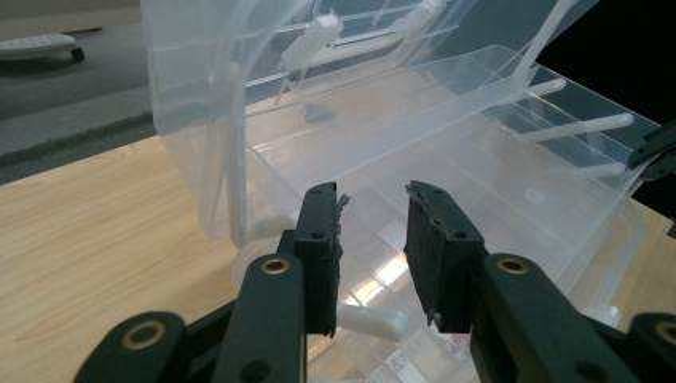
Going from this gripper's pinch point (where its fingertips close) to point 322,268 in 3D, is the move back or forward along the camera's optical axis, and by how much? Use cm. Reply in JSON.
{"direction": "back", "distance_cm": 3.6}

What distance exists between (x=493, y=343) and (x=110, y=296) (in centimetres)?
31.8

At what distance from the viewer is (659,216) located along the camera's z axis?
1.534 ft

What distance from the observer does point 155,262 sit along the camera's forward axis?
0.315 m

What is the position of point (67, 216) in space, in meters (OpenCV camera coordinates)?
(-0.263, 0.025, 0.335)

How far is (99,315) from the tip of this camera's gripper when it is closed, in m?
0.276

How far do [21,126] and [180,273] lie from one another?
132.6cm

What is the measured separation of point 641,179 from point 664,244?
0.315 m

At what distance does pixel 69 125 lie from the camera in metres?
1.231

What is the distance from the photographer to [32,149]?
3.691 ft

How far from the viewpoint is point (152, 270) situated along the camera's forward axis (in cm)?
30.9

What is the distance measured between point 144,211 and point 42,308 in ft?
0.373

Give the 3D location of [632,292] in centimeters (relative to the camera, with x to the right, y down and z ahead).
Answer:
(31.8, 11.0, 36.8)

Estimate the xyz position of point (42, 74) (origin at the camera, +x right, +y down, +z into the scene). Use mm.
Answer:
(-1219, -483, 1418)

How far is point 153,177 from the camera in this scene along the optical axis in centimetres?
38.6

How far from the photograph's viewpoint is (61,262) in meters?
0.301

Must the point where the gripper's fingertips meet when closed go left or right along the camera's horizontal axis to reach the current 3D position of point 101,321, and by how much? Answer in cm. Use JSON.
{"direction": "left", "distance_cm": 19.9}

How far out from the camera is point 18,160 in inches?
42.68

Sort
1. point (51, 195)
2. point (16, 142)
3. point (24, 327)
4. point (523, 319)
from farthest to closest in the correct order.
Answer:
point (16, 142) > point (51, 195) > point (24, 327) > point (523, 319)

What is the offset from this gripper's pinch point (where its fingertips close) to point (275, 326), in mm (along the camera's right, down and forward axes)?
(-21, 15, -57)

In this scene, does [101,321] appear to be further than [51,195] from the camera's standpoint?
No

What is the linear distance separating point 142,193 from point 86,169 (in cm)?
7.5

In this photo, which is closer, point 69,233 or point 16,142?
point 69,233

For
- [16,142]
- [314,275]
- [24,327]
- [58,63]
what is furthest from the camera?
[58,63]

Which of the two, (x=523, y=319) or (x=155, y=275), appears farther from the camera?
(x=155, y=275)

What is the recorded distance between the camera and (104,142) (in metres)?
1.193

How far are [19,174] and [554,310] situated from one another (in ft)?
4.625
